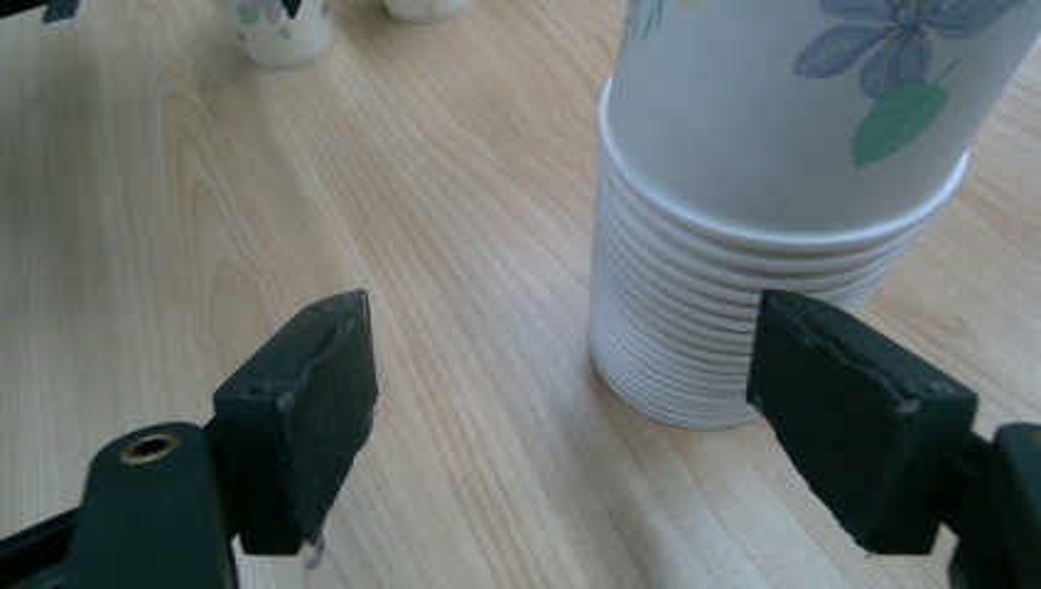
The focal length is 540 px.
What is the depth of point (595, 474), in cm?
16.8
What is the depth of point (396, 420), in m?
0.183
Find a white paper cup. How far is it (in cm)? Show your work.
Position in the image: (283, 42)
Opposite edges: (236, 34), (332, 34)
Size in the image = 332 - 236 = 96 px
Real size ≈ 5.1 cm
Distance from the camera = focal length * real size / size in the image = 540 * 5.1 / 96 = 28.7 cm
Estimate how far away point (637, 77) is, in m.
0.096
